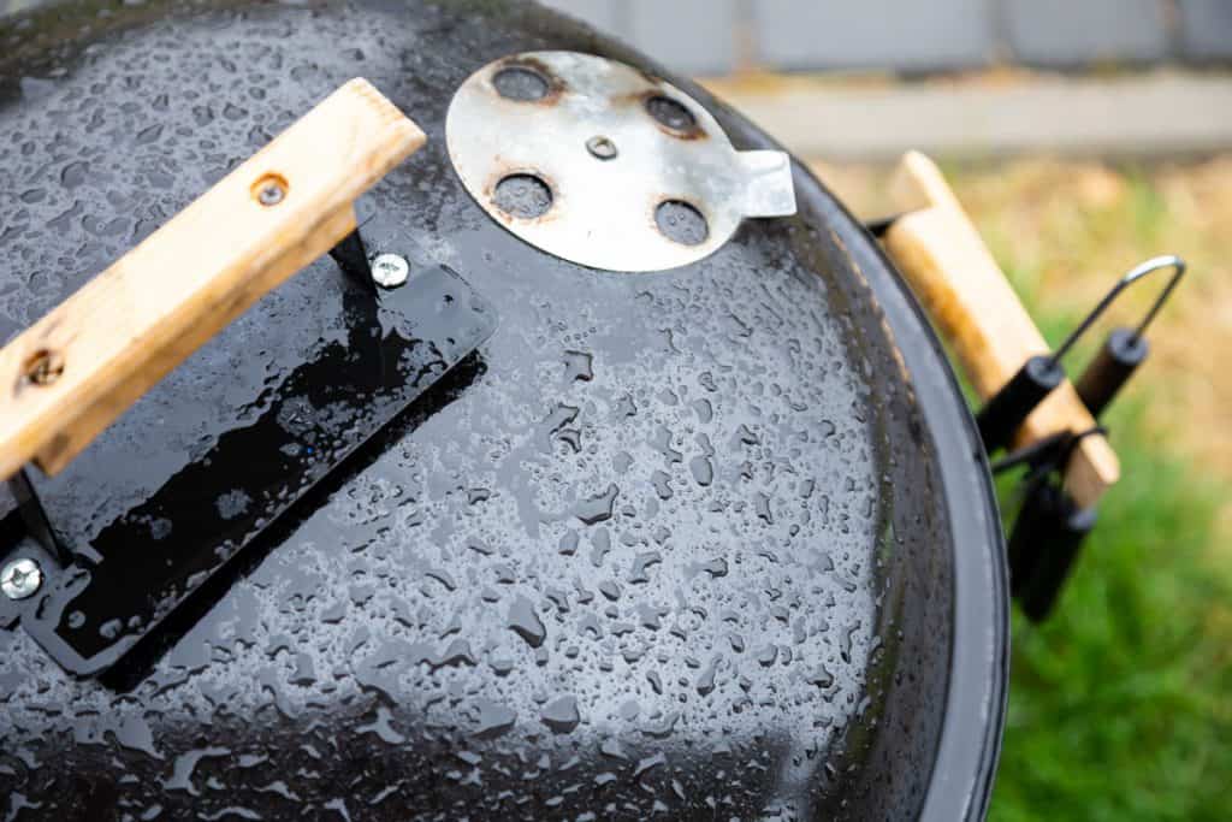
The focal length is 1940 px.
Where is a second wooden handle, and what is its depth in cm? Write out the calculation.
Pixel: (985, 317)
Edge pixels: (896, 173), (1099, 497)
Span in pixels = √((1099 − 896)² + (497 − 173)²) = 382 px
Actual span ≈ 13.9 cm
Distance from the camera = focal length × actual span ÷ span in pixels = 1940 × 13.9 ÷ 382 = 70.6 cm
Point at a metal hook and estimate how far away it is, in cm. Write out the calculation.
Pixel: (1117, 294)
Edge pixels: (1048, 358), (1183, 260)
Span in pixels = √((1183 − 1048)² + (358 − 260)²) = 167 px
Actual span ≈ 6.1 cm
Distance from the camera = focal length × actual span ÷ span in pixels = 1940 × 6.1 ÷ 167 = 70.9 cm
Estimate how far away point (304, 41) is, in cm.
59.4
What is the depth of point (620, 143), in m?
0.591
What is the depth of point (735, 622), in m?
0.540
